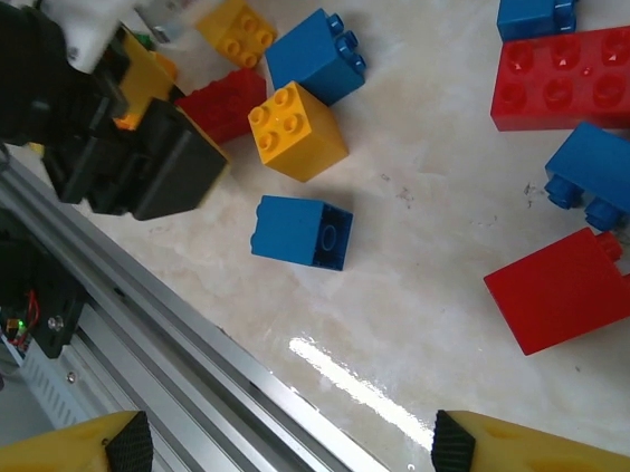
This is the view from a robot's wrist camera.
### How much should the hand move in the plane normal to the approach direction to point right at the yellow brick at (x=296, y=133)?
3 mm right, then 38 mm up.

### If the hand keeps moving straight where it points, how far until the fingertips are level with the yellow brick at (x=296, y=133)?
152 mm.

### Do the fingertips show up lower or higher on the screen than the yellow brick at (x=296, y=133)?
Lower.

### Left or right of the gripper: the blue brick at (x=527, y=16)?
Right.

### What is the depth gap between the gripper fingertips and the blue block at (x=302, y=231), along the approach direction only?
131 mm.

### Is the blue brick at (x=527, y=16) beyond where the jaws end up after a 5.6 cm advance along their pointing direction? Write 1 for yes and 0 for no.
1

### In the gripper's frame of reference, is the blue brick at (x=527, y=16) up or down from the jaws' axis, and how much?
86 mm up.

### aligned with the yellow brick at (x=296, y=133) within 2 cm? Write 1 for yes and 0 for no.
0

